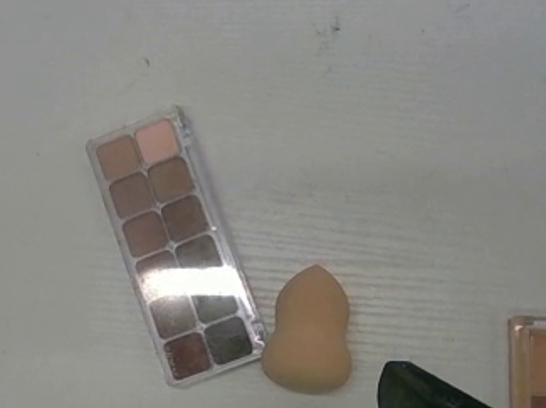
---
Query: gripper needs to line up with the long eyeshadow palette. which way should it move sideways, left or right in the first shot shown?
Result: Left
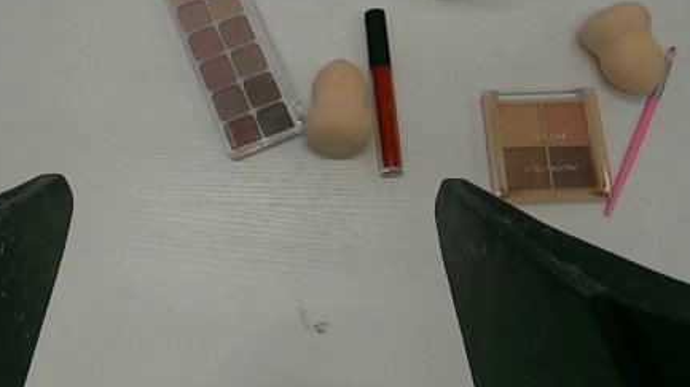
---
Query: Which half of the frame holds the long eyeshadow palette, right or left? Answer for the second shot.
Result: Left
